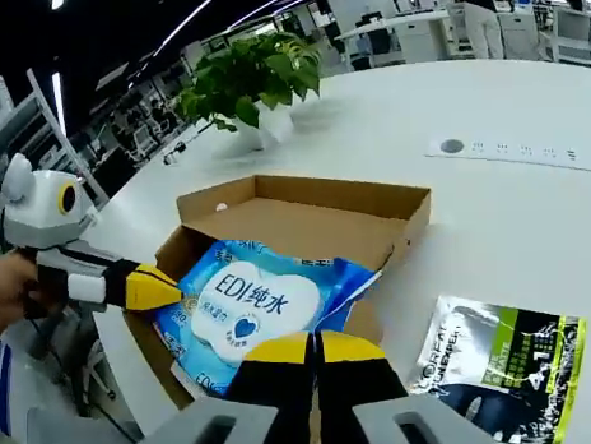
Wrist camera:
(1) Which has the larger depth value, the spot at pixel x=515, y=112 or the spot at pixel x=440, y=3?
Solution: The spot at pixel x=440, y=3.
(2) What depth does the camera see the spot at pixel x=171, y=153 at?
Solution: 1.117 m.
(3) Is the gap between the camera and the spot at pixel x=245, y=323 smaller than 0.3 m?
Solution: Yes.
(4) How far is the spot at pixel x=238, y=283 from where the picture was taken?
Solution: 0.175 m.
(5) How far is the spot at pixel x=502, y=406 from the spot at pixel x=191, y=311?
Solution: 0.254 m.
